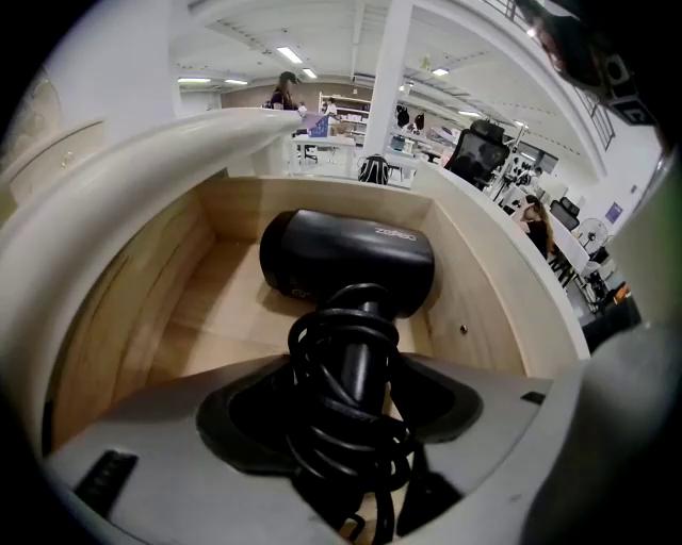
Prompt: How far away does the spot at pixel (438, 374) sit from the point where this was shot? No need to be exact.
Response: Depth: 7 cm.

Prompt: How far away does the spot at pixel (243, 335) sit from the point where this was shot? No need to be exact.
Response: Depth: 12 cm.

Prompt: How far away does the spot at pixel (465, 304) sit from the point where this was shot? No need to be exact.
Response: Depth: 10 cm.

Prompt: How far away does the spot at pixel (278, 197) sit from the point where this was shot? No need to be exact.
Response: Depth: 15 cm.

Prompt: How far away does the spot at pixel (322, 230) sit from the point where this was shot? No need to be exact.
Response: Depth: 12 cm.

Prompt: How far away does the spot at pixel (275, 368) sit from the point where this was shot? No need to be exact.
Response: Depth: 8 cm.

